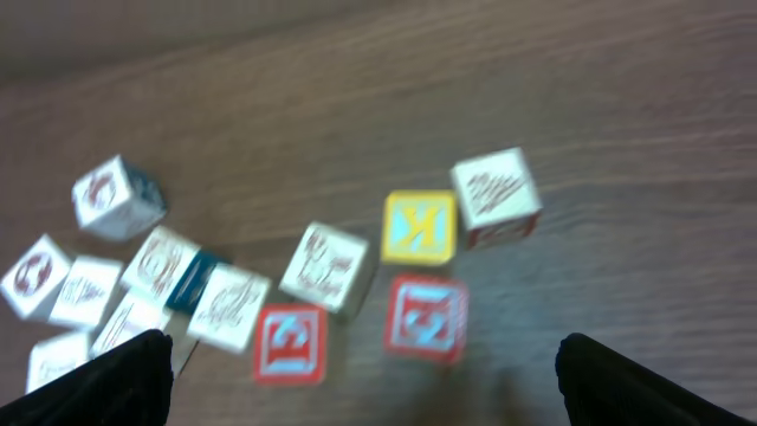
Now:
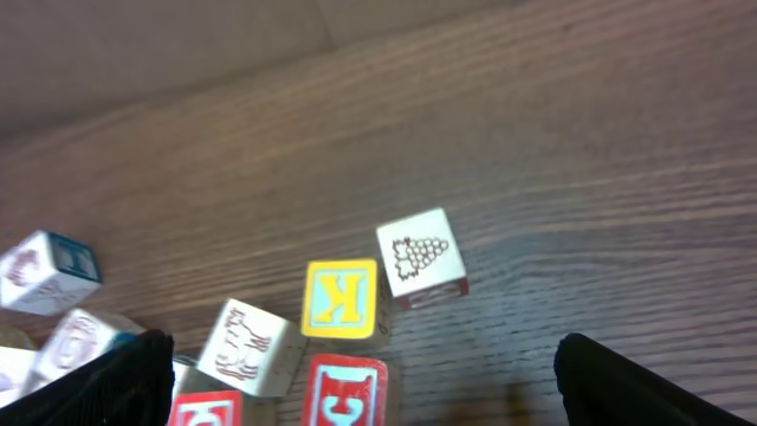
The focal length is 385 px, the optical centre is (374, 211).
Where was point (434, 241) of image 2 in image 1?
[509, 180]
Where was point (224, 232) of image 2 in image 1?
[289, 170]
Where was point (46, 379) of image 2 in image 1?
[135, 288]
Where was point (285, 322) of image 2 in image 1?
[368, 245]
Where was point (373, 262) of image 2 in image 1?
[451, 195]
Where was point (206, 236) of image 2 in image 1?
[271, 173]
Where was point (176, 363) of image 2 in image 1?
[261, 279]
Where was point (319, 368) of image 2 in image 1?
[402, 287]
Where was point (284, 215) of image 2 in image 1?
[349, 157]
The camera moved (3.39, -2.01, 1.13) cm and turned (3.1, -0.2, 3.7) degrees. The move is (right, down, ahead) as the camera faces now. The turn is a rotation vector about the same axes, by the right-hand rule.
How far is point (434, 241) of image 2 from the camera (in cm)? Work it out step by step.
In image 1: (509, 180)
Lens distortion: small
Corrected for the turn = (509, 180) rotated by (-3.1, 0.2, -3.7) degrees = (508, 192)
Shift in x = 508 - 434 = 74 px
Pixels from centre = 508 - 374 = 134 px
Depth = (focal length × move right - pixels from centre × move ahead) / shift = (385 × 3.39 - 134 × 1.13) / 74 = (1305.15 - 151.42) / 74 = 1153.73 / 74 = 15.6 cm
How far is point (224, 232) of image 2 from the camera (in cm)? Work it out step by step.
In image 1: (289, 170)
Lens distortion: small
Corrected for the turn = (289, 170) rotated by (-3.1, 0.2, -3.7) degrees = (289, 196)
Shift in x = 289 - 224 = 65 px
Pixels from centre = 289 - 374 = -85 px
Depth = (focal length × move right - pixels from centre × move ahead) / shift = (385 × 3.39 - (-85) × 1.13) / 65 = (1305.15 - (-96.05)) / 65 = 1401.2 / 65 = 21.6 cm
